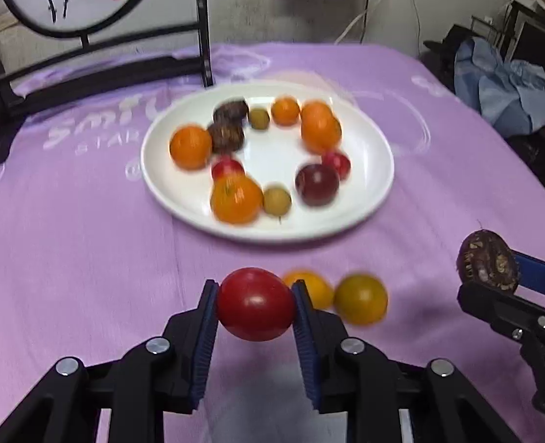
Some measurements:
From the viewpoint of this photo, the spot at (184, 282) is 224 millimeters away.
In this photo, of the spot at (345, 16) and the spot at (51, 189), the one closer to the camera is the spot at (51, 189).
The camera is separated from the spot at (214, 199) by 237 millimeters.
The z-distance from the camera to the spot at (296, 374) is 186 millimeters.
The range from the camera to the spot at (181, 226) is 256 millimeters.
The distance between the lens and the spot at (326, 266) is 243 millimeters.
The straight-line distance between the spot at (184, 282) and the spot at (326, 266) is 115 millimeters.
